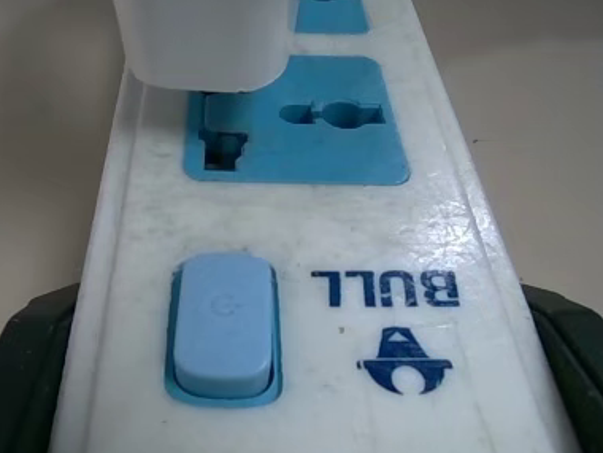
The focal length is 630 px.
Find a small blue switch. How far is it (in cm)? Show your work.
Location: (226, 312)
Edges: (175, 325), (273, 325)
Apparent span = 273 - 175 = 98 px
Actual span ≈ 1.1 cm
Distance = focal length · actual span / apparent span = 630 · 1.1 / 98 = 7.1 cm
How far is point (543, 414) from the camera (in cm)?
6.9
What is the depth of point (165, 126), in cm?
10.2
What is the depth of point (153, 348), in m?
0.073
